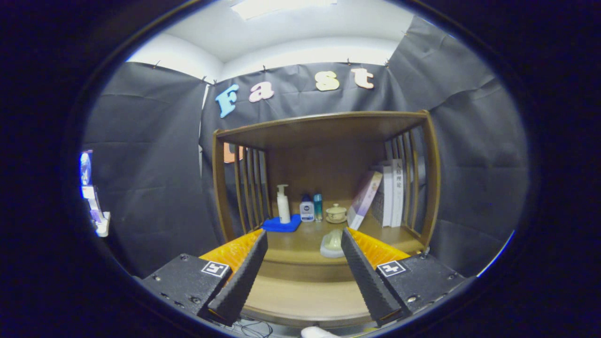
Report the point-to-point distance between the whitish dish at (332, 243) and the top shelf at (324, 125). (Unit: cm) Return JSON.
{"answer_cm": 34.9}
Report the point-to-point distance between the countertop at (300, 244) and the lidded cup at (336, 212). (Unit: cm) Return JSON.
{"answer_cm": 21.6}
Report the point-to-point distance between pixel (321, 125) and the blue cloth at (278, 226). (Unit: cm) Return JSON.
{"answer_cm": 44.7}
